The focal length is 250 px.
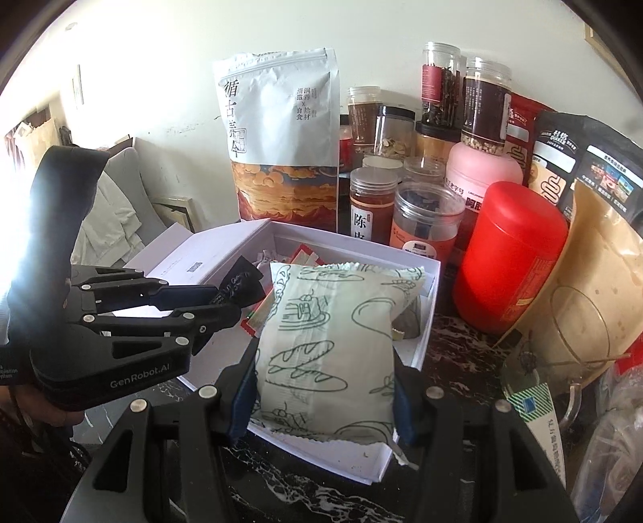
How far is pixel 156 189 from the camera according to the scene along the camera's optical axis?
865mm

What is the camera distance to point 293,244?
334 millimetres

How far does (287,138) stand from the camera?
25.4 cm

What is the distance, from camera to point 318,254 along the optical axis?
12.80 inches

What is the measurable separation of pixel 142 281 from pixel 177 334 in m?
0.063

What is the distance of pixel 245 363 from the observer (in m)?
0.094

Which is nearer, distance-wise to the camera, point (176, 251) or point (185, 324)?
point (185, 324)

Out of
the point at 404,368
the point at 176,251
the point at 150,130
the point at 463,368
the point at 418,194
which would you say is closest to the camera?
the point at 404,368

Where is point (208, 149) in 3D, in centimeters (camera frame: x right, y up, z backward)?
(-32.6, 37.7, -60.4)

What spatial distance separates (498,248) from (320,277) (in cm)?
18.4

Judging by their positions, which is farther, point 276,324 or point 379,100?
point 379,100

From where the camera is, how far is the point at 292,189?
0.293 m

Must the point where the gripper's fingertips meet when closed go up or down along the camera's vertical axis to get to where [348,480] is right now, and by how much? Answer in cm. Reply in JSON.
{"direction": "down", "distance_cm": 13.2}

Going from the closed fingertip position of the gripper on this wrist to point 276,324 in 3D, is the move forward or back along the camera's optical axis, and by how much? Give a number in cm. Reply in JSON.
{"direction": "back", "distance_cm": 2.7}

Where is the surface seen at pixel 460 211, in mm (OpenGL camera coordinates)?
(154, 72, -232)

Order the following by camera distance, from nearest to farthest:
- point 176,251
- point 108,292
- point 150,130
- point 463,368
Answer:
point 108,292 → point 463,368 → point 176,251 → point 150,130

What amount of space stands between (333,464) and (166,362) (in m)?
0.157

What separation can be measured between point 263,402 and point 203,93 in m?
0.739

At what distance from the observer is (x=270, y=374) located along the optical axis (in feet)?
0.295

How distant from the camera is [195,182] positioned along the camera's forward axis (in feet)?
2.375

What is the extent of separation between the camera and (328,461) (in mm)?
164

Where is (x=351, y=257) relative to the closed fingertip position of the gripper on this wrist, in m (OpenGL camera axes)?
(0.038, 0.062, -0.174)

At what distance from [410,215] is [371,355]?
0.204 metres

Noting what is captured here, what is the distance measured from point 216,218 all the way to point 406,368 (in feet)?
2.758

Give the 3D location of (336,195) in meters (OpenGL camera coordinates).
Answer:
(0.022, 0.103, -0.298)

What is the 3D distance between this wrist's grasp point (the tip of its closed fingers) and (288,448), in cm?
12.0

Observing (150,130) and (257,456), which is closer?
(257,456)
